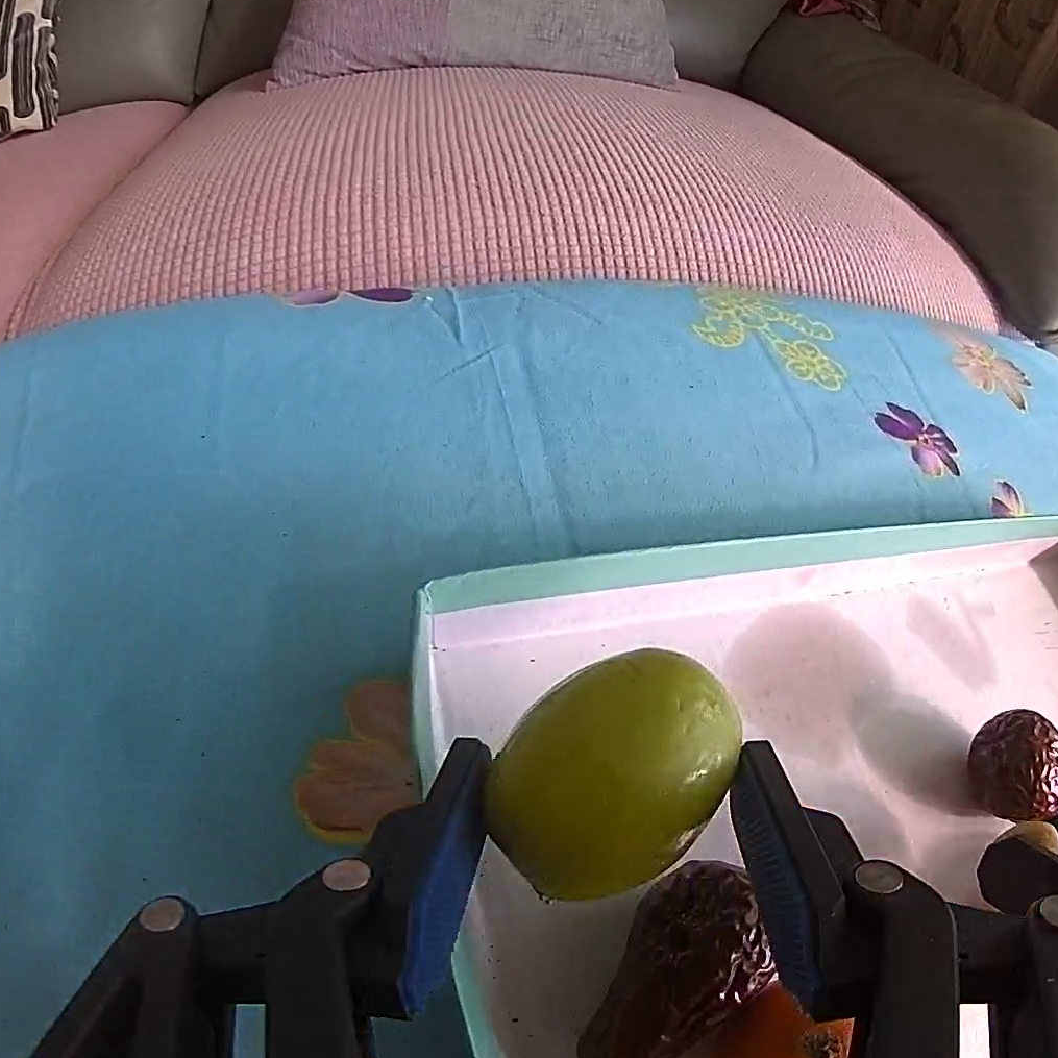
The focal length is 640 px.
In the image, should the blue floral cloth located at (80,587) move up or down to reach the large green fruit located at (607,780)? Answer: down
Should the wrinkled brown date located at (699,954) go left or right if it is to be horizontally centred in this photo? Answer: left
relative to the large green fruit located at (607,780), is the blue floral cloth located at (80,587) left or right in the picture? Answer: left
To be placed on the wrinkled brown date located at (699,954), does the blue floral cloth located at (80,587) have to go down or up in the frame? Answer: down
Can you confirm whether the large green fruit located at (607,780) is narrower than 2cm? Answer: No
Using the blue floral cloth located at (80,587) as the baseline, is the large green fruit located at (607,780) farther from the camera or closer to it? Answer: closer
